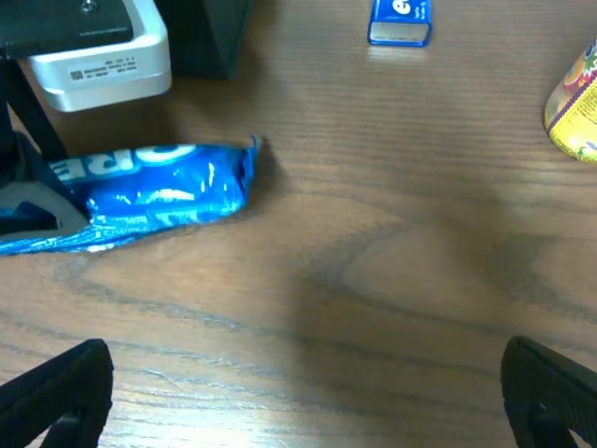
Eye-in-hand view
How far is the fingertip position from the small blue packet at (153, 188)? ~12.3 cm
